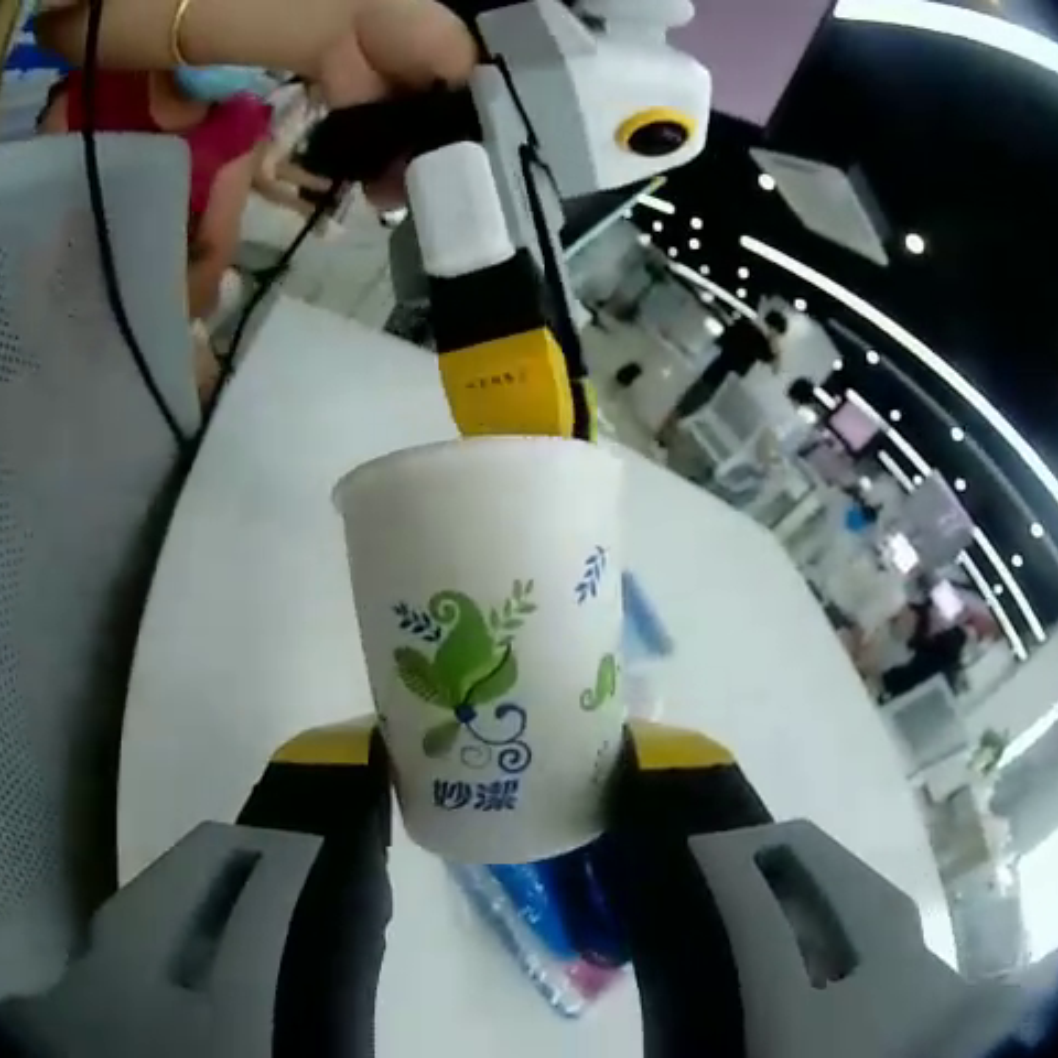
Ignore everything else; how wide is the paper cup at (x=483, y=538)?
2.0in or so.
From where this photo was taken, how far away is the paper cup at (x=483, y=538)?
Around 3.1in.
